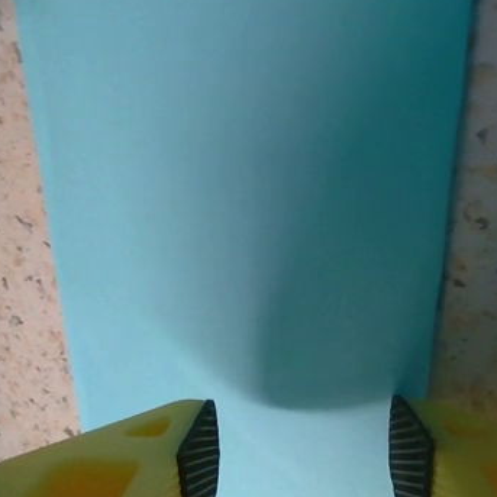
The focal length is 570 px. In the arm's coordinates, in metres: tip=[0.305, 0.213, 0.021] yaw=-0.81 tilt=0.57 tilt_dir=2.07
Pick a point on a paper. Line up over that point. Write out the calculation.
Paper: pixel (236, 125)
Going straight down, the gripper lands at: (342, 386)
Gap right in the picture ≈ -0.021 m
Gap up in the picture ≈ 0.046 m
Picture right, in the arm's axes = (cos(yaw), sin(yaw)) = (cos(-0.81), sin(-0.81)) = (0.689, -0.724)
Picture up, in the arm's axes = (-sin(yaw), cos(yaw)) = (0.724, 0.689)
Move = gap right · picture right + gap up · picture up = -0.021 · (0.689, -0.724) + 0.046 · (0.724, 0.689) = (0.019, 0.047) m
Target = tip + move = (0.305, 0.213) + (0.019, 0.047) = (0.324, 0.260) m
Distance to move = √(0.019² + 0.047²) = 0.051 m
Lined up already (within 0.02 m)? 0.051 ≥ 0.02, so no
